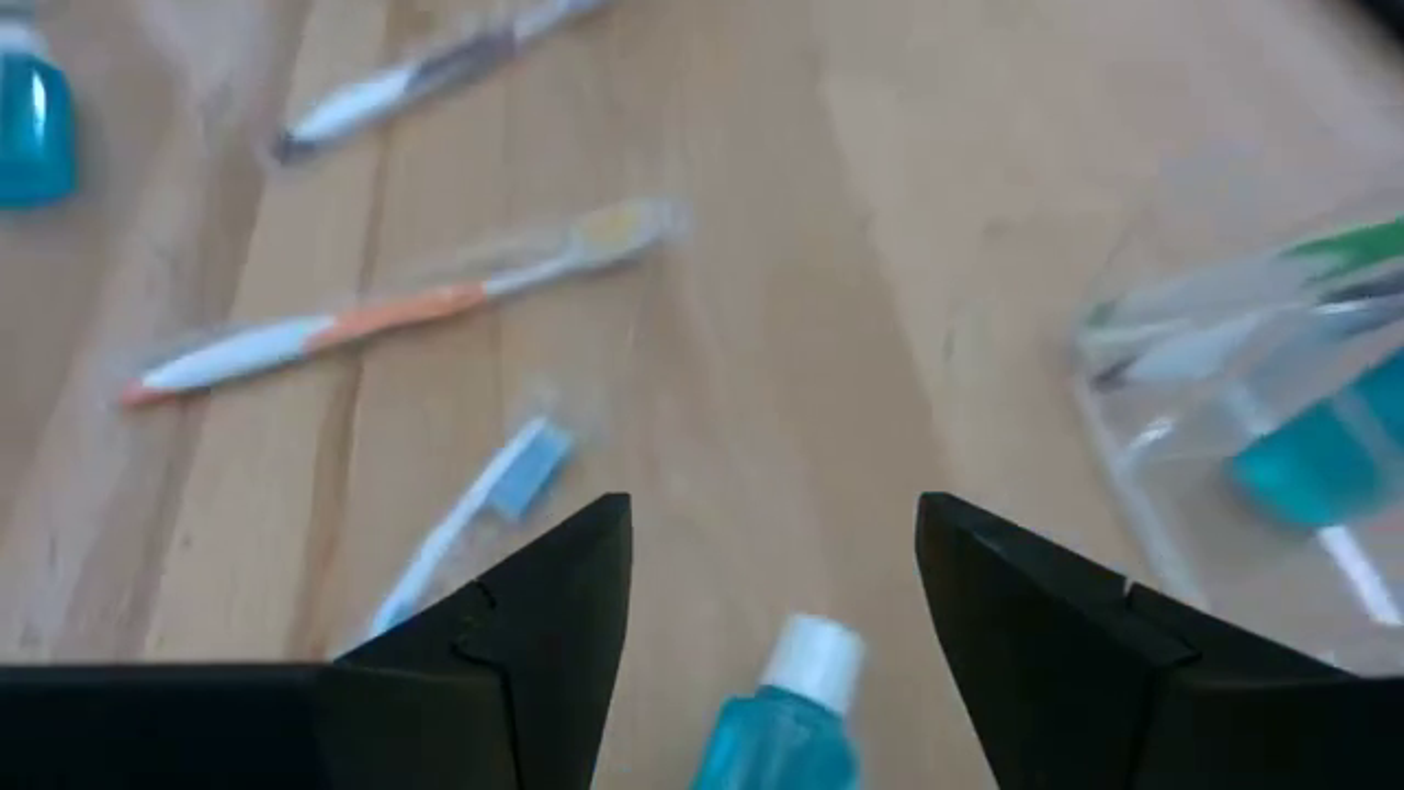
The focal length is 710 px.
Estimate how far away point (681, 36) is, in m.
0.34
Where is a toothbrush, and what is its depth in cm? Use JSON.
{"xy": [610, 233], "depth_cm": 25.1}
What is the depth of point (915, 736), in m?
0.18
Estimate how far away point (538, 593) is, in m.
0.07
